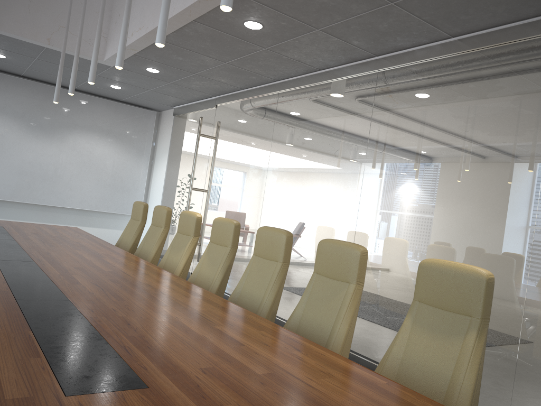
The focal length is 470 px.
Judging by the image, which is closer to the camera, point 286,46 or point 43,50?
point 286,46

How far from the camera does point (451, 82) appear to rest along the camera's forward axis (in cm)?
466

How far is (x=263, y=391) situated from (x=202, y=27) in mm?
4630

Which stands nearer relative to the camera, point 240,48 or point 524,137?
point 524,137

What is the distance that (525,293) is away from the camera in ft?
12.6

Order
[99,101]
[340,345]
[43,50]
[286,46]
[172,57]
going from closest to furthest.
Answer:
[340,345] → [286,46] → [172,57] → [43,50] → [99,101]

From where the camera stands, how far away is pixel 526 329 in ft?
12.4

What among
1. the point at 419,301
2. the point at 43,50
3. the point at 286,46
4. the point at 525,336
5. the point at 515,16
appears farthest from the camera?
the point at 43,50

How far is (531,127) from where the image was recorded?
3967 mm

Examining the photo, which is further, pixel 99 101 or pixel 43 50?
pixel 99 101

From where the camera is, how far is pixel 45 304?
7.89ft

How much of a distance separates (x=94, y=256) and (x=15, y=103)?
663cm

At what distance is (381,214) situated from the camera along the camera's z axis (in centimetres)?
518

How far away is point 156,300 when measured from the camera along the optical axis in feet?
9.41

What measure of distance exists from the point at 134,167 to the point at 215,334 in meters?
9.10

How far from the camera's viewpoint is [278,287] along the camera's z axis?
3.59 meters

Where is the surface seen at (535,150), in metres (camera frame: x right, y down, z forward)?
(2.22, -0.44, 3.91)

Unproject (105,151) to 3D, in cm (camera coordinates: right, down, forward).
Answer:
(-367, -113, 1041)

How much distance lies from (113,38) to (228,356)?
6349 millimetres

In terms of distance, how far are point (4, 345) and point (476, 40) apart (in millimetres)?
4522

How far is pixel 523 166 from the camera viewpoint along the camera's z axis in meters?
3.98

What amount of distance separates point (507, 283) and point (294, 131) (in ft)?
11.9

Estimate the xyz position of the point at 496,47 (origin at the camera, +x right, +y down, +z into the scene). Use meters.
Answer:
(2.08, -1.43, 4.32)
